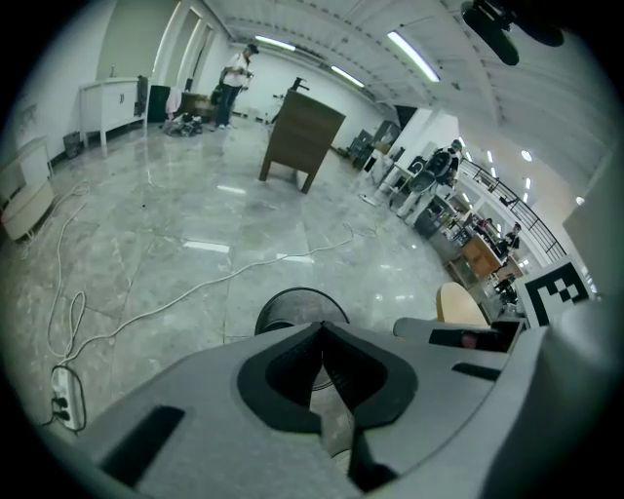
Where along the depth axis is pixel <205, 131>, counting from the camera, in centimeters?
Close to 147.8 cm.
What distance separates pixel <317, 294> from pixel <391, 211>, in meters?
Around 2.474 m, point to point.
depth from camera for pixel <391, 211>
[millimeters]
Its depth is about 2350 mm.
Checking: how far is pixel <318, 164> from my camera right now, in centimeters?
111.5 cm or so.
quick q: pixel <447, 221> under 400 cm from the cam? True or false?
true
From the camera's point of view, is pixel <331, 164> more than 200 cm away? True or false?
true
